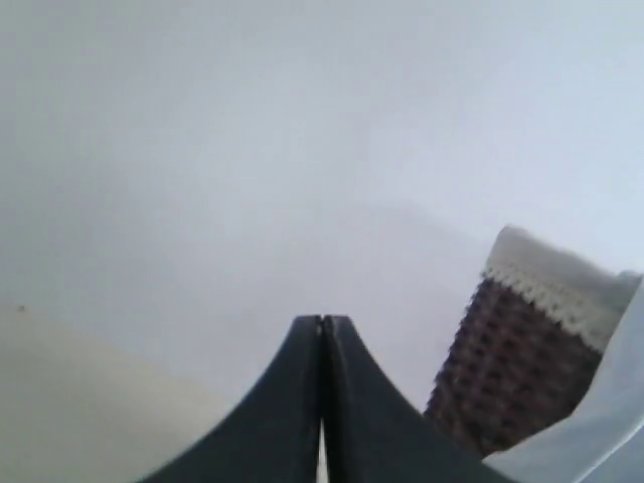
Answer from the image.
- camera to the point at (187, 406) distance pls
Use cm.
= 63.8
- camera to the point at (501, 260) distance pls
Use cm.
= 45.5
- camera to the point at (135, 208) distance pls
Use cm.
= 66.0
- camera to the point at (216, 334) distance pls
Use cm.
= 68.5
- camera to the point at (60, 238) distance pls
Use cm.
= 66.2
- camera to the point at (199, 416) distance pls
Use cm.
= 62.9
